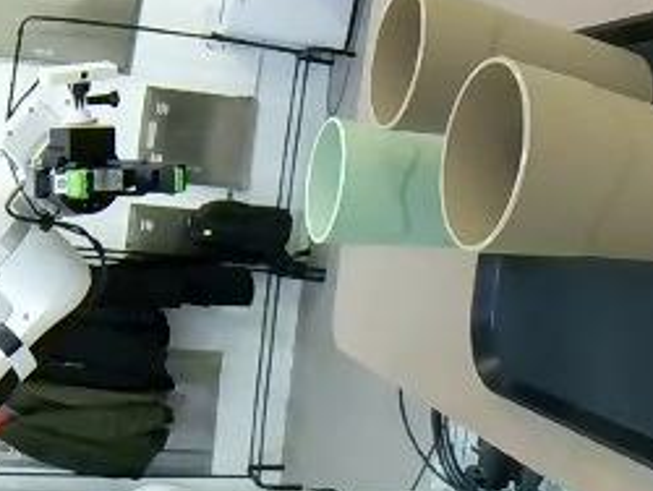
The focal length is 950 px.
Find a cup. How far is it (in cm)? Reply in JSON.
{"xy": [437, 37], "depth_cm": 47.8}
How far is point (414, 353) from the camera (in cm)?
89.3
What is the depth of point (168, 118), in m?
4.020
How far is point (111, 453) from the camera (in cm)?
391.6
